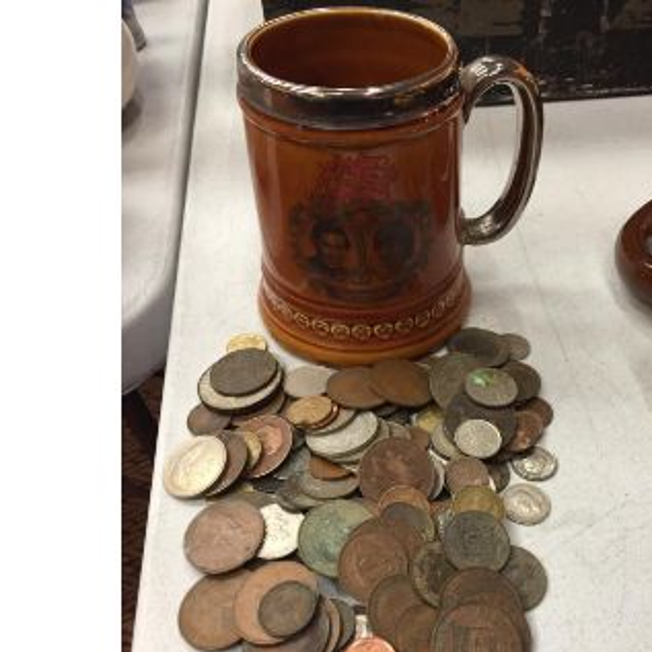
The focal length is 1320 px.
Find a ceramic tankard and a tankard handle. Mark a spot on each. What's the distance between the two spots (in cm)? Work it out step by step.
Ceramic tankard: at (369, 177), depth: about 49.9 cm
Tankard handle: at (525, 142), depth: about 54.3 cm
Difference in the image plane: about 6.7 cm
Depth difference = 54.3 - 49.9 = 4.4 cm
Distance = sqrt(difference in the image plane^2 + depth difference^2) = sqrt(6.7^2 + 4.4^2) = 8.0 cm
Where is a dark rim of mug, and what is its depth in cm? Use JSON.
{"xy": [348, 97], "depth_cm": 47.7}
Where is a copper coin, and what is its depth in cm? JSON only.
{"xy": [474, 640], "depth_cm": 45.1}
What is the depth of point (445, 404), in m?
0.533
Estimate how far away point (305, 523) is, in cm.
48.6
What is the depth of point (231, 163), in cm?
70.7
